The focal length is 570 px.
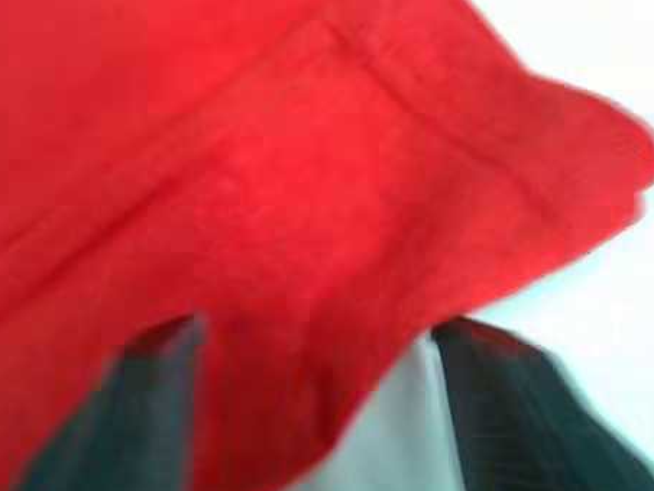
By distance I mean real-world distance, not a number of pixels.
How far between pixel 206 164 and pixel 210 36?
0.03 m

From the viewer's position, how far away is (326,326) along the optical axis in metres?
0.10

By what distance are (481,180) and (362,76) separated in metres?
0.04

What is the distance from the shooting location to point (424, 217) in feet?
0.36

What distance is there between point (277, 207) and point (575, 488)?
0.07 m

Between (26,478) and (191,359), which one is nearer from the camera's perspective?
(26,478)

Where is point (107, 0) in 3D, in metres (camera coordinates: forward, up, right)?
(0.127, 0.055, -0.050)

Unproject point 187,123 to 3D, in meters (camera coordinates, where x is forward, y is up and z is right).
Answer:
(0.118, 0.025, -0.029)

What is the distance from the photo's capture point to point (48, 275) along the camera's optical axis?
4.01 inches

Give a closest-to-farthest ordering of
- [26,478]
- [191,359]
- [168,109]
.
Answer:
[26,478]
[191,359]
[168,109]

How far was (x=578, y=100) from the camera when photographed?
0.408 feet

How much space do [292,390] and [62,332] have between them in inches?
1.68

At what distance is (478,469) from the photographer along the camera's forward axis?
8.1 cm

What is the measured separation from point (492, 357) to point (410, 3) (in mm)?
89

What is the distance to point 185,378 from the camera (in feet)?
0.26

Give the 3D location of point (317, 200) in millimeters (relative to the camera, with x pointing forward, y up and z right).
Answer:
(114, 9, -2)

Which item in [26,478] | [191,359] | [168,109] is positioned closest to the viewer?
[26,478]

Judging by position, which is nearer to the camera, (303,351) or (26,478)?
(26,478)

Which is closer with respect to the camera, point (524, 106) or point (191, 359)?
point (191, 359)

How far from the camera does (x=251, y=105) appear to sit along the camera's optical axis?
12.0cm

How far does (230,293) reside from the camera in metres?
0.10

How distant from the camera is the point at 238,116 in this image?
119 millimetres
